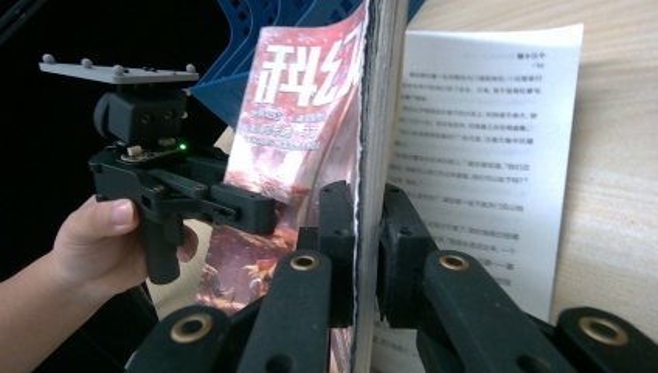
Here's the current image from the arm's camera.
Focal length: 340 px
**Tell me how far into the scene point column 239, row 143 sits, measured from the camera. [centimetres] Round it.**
20 centimetres.

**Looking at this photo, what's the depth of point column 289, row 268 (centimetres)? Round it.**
7 centimetres.

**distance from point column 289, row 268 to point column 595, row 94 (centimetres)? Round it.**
19 centimetres.

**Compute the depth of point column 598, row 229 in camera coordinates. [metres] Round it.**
0.14 metres.

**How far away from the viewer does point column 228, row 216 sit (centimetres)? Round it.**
19 centimetres.

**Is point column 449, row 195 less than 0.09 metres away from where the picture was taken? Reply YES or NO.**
NO.

